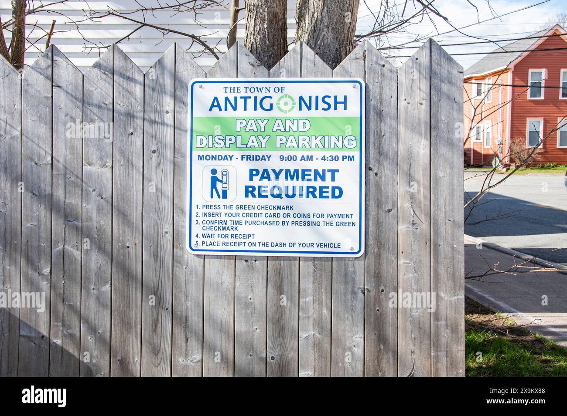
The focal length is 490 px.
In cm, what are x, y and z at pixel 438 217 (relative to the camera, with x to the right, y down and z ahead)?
(100, 6, 317)

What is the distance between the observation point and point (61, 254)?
3.38 meters

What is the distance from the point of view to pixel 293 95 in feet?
10.5

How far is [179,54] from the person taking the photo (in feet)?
10.9

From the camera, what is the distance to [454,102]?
3152 mm

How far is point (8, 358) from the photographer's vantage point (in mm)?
3436

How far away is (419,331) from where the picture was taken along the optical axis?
125 inches

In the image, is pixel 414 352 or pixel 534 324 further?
pixel 534 324

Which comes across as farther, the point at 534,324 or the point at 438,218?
the point at 534,324

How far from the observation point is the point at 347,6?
3617mm

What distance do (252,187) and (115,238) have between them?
1.00 metres

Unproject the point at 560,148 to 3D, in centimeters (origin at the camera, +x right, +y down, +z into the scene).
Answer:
(1918, -410, 3422)

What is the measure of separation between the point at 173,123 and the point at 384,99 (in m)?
1.39

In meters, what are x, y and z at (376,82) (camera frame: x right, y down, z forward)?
(0.60, -0.81, 3.19)

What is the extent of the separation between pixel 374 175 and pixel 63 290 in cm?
224

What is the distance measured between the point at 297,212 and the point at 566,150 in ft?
121

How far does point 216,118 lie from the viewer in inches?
128

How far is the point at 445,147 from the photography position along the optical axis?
3158 mm

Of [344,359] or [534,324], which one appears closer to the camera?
[344,359]

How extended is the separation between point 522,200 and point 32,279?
62.0 feet

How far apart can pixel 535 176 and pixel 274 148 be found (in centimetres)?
3039
